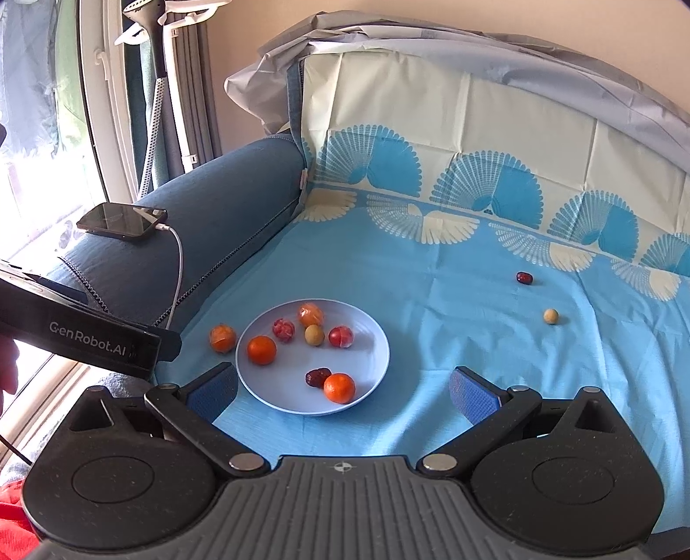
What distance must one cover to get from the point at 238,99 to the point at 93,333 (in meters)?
0.836

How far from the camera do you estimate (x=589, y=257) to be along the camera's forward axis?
0.596 m

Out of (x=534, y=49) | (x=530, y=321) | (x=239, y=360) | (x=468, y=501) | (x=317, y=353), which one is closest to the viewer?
(x=468, y=501)

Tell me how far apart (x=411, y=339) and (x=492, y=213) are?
1.392 feet

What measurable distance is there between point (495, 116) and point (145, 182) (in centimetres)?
89.8

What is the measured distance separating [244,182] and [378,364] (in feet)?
1.413

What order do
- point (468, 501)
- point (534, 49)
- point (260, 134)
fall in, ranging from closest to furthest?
1. point (468, 501)
2. point (534, 49)
3. point (260, 134)

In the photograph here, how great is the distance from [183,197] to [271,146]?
0.314 m

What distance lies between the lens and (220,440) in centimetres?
6.3

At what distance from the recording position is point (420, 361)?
0.419 meters

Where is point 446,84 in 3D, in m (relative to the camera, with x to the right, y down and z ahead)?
(0.225, -0.440, 0.613)

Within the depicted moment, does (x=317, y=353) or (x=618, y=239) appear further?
(x=618, y=239)

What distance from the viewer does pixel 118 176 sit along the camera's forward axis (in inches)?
37.98

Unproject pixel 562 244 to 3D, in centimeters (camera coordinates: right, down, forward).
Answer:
(51.4, -8.9, 64.9)

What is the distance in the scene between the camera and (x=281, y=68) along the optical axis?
70.2 cm

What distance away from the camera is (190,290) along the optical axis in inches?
18.39

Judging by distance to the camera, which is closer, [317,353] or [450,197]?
[317,353]

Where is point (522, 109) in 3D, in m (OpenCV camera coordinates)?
(0.391, -0.383, 0.577)

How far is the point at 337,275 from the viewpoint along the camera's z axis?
0.573 m

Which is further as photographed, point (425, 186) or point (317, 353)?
point (425, 186)

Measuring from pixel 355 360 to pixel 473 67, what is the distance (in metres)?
0.643

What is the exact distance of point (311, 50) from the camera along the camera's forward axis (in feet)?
2.204

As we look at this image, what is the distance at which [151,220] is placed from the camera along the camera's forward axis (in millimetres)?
408
